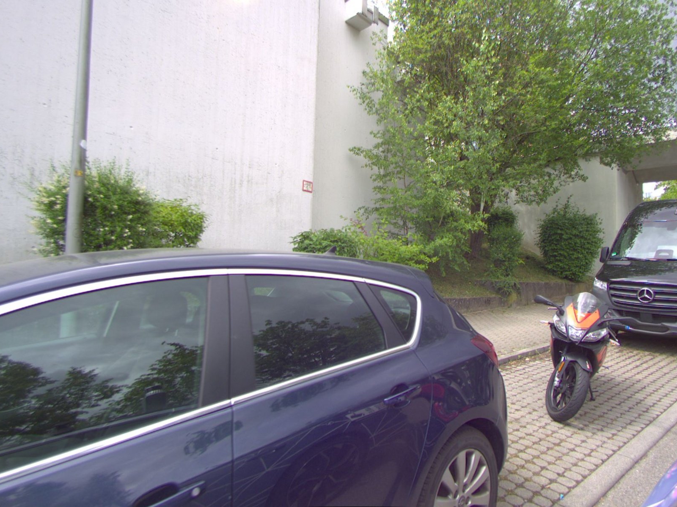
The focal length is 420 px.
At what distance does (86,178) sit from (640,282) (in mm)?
7650

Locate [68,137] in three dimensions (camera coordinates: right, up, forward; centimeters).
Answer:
(-352, 146, 563)

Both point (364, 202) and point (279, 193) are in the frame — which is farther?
point (364, 202)

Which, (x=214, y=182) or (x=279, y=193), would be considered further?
(x=279, y=193)

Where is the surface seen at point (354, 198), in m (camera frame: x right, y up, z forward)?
(0.46, 1.44, 11.31)

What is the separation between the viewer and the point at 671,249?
6720mm

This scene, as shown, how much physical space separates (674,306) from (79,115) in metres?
8.00

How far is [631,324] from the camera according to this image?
21.0ft

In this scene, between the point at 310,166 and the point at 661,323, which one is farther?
the point at 310,166

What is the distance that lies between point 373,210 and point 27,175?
794 cm

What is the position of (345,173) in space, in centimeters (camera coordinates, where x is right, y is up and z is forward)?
(20, 203, 1106)

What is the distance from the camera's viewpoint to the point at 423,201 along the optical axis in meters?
9.78

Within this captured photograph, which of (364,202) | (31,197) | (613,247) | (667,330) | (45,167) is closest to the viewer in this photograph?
(31,197)

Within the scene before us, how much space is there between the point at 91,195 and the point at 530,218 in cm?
1737

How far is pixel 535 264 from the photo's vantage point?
49.5 ft

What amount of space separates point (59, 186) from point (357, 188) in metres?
7.68

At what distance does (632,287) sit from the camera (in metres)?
6.55

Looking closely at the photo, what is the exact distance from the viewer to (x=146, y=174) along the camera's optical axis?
6304mm

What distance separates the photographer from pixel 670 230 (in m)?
7.94

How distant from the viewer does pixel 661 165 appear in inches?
677

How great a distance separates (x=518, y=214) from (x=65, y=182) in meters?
15.1

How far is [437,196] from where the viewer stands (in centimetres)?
996

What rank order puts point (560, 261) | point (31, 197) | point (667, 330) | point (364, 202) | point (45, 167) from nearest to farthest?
point (31, 197), point (45, 167), point (667, 330), point (364, 202), point (560, 261)
